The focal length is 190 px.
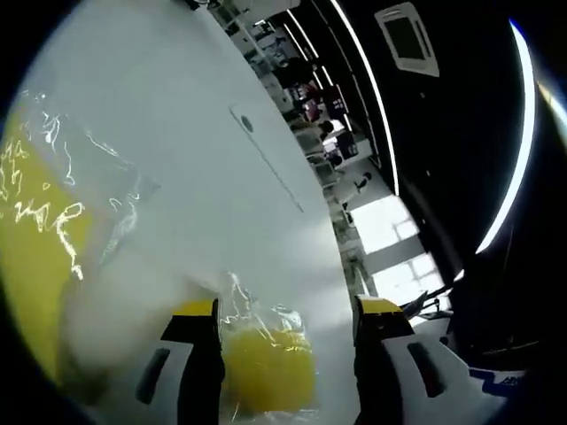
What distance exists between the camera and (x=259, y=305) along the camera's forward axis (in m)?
0.163

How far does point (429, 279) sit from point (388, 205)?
2.542 metres

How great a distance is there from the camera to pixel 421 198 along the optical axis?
3.778 m

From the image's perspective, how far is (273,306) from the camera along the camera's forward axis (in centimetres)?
18.3

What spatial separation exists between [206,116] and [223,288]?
0.198 metres

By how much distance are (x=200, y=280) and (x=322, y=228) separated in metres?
0.559

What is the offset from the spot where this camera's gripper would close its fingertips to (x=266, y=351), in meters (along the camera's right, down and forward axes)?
(-0.010, 0.036, -0.032)

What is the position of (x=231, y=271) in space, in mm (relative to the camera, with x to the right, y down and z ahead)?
(-47, 50, 149)

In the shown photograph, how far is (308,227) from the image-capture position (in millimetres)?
460

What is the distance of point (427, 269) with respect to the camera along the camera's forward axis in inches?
142.14

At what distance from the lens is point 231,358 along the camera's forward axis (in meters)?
0.081

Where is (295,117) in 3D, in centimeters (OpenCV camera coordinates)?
(14.3, -165.0, 296.1)

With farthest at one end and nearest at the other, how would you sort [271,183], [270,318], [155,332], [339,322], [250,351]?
1. [339,322]
2. [271,183]
3. [270,318]
4. [250,351]
5. [155,332]

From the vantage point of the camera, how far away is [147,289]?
75mm

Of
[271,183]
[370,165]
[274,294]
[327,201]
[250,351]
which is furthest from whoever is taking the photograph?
[370,165]

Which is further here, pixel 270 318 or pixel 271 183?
pixel 271 183

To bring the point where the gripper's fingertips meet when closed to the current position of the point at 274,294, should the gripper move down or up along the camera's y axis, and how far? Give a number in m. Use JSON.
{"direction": "down", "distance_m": 0.041}

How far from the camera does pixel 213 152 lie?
0.622 ft

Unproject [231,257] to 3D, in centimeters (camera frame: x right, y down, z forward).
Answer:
(-4.9, 3.9, 15.8)

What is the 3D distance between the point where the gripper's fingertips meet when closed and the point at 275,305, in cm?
8.3

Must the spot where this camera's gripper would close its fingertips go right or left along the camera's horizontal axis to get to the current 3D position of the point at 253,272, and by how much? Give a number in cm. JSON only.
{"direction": "left", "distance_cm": 3.1}

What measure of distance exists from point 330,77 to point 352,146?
11.100 feet

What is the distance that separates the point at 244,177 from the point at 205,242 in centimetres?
12.4

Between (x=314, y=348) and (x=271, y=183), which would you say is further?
(x=271, y=183)

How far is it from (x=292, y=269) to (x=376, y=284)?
4717 mm

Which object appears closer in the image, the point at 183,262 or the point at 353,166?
the point at 183,262

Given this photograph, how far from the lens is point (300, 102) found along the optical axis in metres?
2.899
